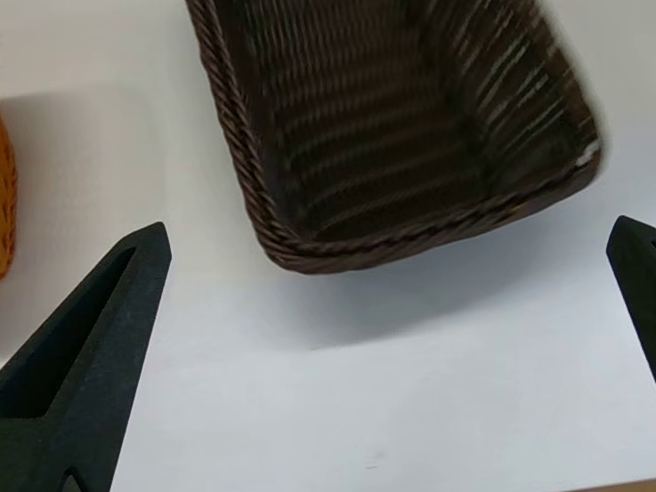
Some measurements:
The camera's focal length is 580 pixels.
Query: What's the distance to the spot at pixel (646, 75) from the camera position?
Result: 21.4 inches
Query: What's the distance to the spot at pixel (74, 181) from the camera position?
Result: 17.1 inches
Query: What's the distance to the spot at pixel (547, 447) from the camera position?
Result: 14.6 inches
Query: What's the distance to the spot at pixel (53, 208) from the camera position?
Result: 16.6 inches
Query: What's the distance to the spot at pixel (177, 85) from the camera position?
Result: 18.8 inches
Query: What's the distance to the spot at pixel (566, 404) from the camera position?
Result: 15.3 inches
